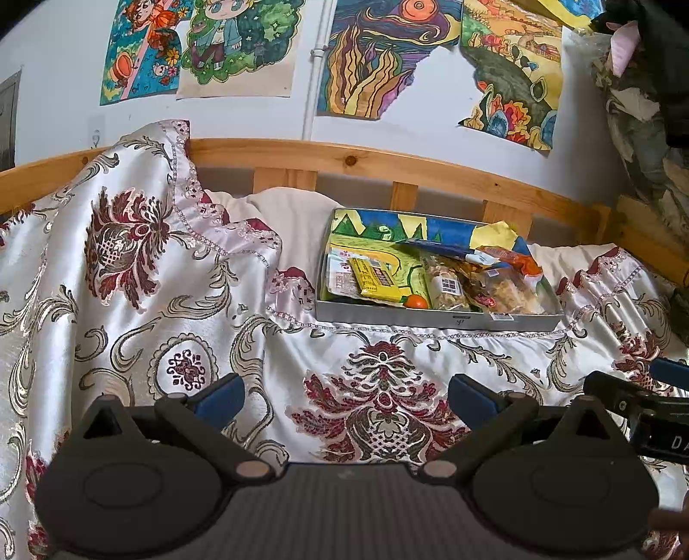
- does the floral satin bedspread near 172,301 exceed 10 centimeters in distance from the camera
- yep
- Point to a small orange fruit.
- 415,300
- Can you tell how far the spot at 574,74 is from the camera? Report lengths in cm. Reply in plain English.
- Seen from the camera, the spot at 574,74 lies at a depth of 45 centimeters.
